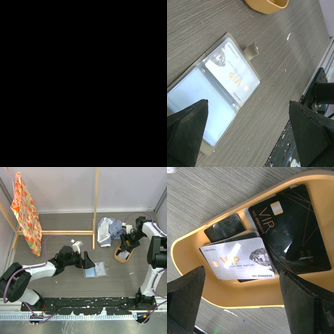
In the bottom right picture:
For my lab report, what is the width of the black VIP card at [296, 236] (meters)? 0.051 m
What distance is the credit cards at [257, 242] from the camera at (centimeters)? 15.1 cm
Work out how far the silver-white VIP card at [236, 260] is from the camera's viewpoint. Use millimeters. 174 mm
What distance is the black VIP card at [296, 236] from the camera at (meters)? 0.140 m
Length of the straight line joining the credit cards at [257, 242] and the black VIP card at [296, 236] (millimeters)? 38 mm
